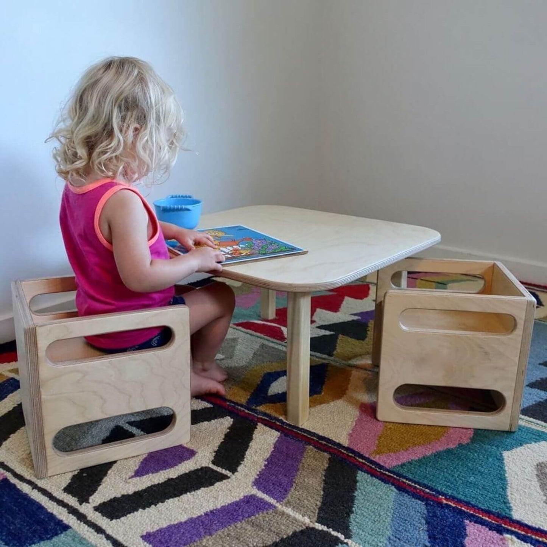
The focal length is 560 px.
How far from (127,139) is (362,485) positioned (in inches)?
26.9

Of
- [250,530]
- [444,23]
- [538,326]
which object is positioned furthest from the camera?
[444,23]

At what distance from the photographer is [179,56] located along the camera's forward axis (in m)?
1.67

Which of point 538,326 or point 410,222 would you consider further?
point 410,222

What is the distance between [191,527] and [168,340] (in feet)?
1.20

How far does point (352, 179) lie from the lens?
2283 mm

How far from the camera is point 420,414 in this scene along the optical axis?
42.6 inches

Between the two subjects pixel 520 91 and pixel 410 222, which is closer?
pixel 520 91

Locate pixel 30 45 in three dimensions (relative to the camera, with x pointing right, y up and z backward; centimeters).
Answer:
(-58, 54, -133)

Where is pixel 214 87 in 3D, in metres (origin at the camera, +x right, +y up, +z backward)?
(-0.19, 0.60, -1.81)

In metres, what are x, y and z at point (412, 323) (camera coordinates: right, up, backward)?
(0.29, -0.10, -1.18)

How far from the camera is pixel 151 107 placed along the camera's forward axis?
94 cm

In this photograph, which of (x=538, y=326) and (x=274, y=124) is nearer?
(x=538, y=326)

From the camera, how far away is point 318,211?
1.44 m

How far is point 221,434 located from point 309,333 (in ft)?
0.82

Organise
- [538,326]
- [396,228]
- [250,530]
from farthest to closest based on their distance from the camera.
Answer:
1. [538,326]
2. [396,228]
3. [250,530]

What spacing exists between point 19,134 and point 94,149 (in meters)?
0.54

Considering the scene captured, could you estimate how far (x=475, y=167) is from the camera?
6.49ft

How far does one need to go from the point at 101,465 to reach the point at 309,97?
1.71 meters

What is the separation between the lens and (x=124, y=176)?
97 cm

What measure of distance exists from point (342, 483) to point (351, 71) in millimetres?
1723

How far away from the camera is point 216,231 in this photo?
123cm

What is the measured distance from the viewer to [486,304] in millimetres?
1013
